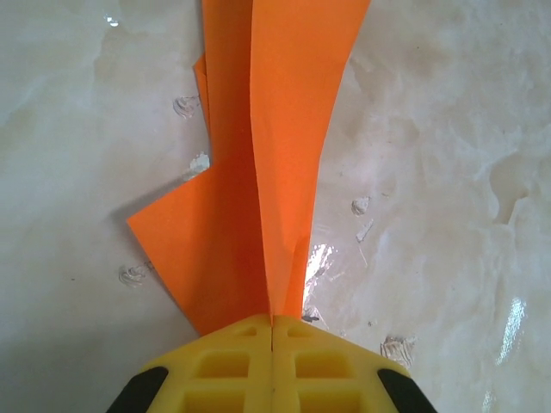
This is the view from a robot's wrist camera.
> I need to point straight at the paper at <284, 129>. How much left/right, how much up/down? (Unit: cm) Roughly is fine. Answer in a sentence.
The in-plane displacement between the gripper axis and the paper at <284, 129> amounts to 0 cm right and 5 cm up.
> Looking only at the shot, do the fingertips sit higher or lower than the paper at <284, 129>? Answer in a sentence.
The fingertips are lower in the shot.
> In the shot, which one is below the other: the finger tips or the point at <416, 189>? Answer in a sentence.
In the shot, the finger tips are below the point at <416, 189>.
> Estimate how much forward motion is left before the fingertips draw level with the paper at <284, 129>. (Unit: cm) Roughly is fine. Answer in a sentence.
In the gripper's forward direction, the gap from the tips to the paper at <284, 129> measures 5 cm.
